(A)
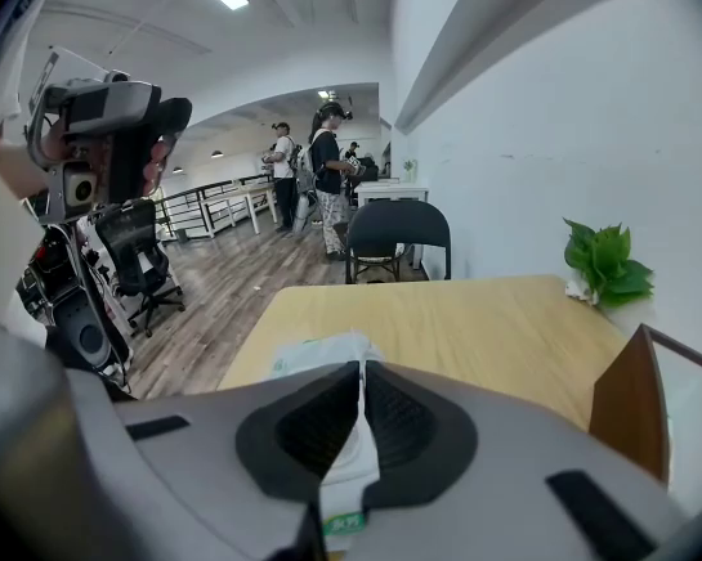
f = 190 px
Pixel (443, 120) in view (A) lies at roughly 89 centimetres from the camera.
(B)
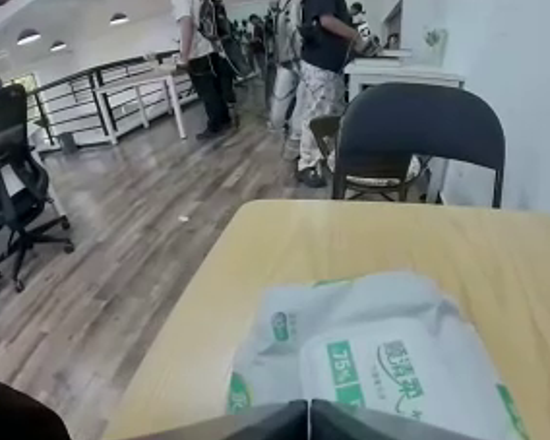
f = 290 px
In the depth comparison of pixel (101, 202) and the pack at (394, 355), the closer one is the pack at (394, 355).
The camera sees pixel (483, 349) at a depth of 12 centimetres.
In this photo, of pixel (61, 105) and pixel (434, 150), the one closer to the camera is pixel (434, 150).
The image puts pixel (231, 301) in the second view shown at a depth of 22 centimetres.
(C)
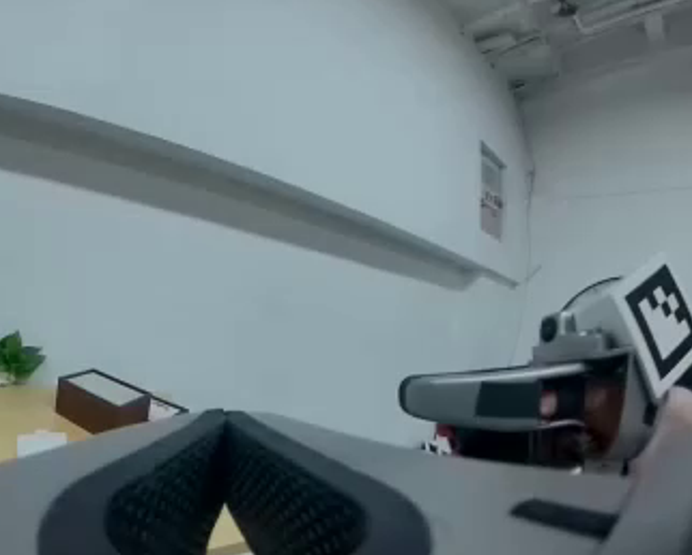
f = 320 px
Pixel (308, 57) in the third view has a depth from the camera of 106 centimetres.
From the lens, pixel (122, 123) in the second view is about 384 centimetres away.
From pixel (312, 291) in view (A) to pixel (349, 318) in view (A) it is 11 centimetres.
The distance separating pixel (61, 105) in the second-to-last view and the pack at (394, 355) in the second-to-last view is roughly 516 centimetres.
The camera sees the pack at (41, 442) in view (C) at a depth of 36 centimetres.
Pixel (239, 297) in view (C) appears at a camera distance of 108 centimetres.
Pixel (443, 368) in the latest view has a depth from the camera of 215 centimetres.
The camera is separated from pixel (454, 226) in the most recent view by 182 centimetres.
